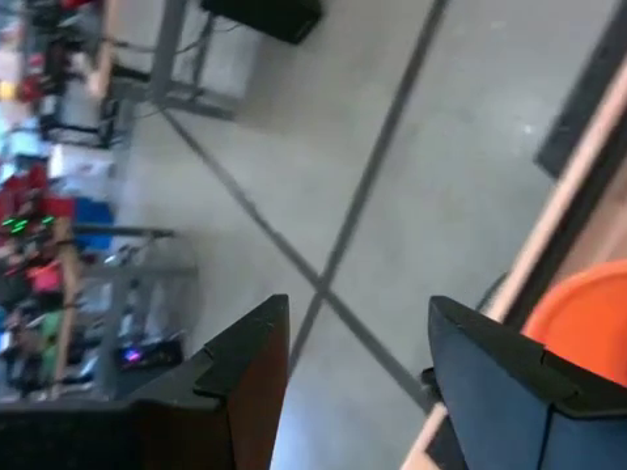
the surface at (550, 217)-to-surface at (32, 97) depth gap:
3.6 meters
Euclidean distance the surface at (94, 169) to the surface at (143, 186):
1.1 meters
camera range gap the surface at (143, 186) over the surface at (72, 276):
1.6 meters
camera depth of the surface at (356, 241):
1.9 meters
the surface at (94, 169) camera depth:
4.9 meters
the surface at (360, 422) z-depth:
1.8 meters
